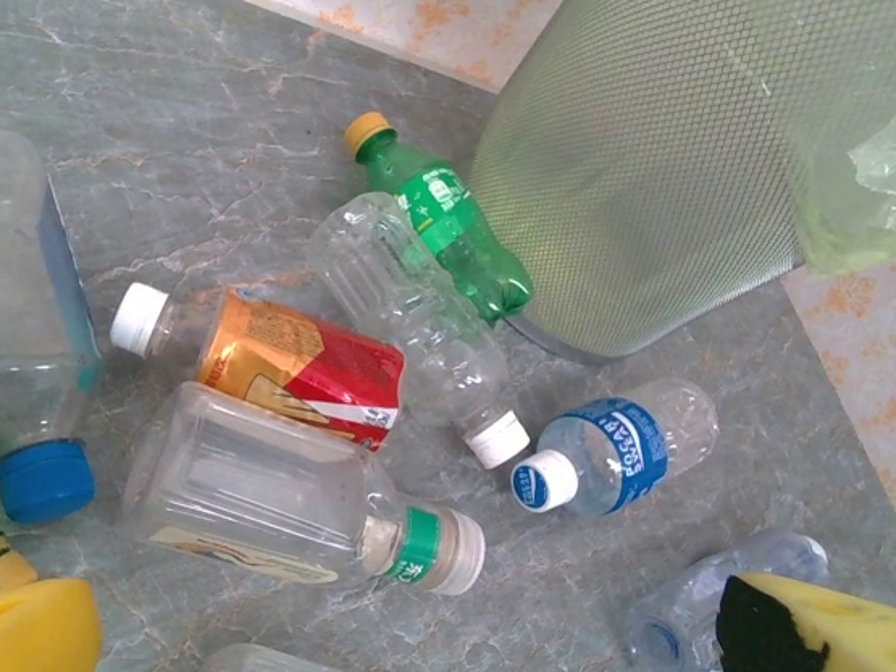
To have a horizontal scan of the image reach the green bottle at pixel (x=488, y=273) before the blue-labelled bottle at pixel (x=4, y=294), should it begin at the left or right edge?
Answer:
right
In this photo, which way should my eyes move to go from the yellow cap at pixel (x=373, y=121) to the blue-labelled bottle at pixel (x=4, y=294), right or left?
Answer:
left
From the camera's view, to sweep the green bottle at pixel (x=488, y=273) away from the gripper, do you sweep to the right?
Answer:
yes
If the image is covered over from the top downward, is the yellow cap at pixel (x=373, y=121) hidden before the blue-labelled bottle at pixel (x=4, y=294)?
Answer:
yes
